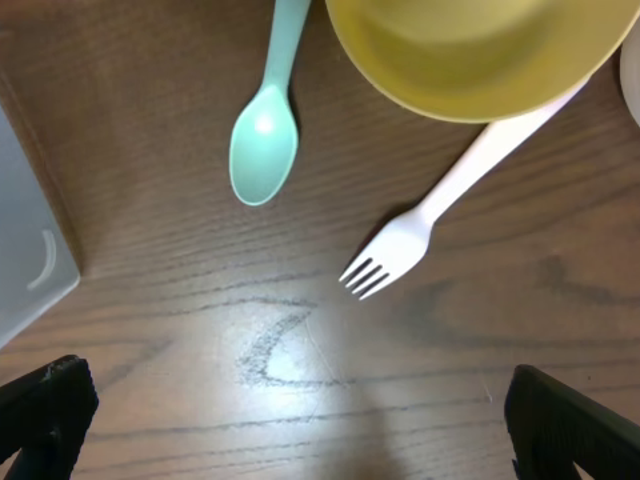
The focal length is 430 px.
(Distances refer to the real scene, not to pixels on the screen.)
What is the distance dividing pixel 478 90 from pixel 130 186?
0.180 meters

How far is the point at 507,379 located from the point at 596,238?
3.56 inches

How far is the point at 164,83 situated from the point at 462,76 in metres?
0.145

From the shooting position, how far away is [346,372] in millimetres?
253

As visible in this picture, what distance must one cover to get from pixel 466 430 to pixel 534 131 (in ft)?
0.564

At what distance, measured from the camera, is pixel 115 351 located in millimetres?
253

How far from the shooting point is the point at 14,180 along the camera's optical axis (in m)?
0.217

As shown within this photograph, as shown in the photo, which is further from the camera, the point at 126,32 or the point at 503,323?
the point at 503,323

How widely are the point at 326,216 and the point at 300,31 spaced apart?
9.1 centimetres

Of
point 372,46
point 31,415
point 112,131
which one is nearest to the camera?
point 31,415

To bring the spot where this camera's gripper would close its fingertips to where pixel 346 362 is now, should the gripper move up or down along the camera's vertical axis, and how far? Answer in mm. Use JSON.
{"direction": "down", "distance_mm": 36}

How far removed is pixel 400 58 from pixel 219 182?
108 millimetres

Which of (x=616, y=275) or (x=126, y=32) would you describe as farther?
(x=616, y=275)

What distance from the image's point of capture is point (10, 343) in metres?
0.251

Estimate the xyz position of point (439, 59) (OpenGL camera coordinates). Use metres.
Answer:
(0.056, 0.085, -0.206)

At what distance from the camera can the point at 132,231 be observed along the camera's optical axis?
0.766 ft

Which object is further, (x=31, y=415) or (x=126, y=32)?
(x=126, y=32)

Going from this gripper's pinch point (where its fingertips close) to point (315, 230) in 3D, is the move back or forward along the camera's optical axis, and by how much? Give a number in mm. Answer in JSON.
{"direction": "forward", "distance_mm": 136}

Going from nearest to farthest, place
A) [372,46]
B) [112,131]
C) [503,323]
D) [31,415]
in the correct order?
[31,415] < [372,46] < [112,131] < [503,323]

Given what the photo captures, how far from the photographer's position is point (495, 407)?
0.841ft

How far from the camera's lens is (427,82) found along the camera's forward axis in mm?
203

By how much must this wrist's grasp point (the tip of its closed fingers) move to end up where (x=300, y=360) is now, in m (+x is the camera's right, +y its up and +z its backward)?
(-0.005, -0.036, -0.157)

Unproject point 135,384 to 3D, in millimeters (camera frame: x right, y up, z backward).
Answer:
(-113, -89, -259)

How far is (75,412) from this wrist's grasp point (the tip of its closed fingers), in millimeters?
46

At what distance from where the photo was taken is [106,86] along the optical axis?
214 mm

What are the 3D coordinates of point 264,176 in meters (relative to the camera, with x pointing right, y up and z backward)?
(-0.028, 0.032, -0.216)

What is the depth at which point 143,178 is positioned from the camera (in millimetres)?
226
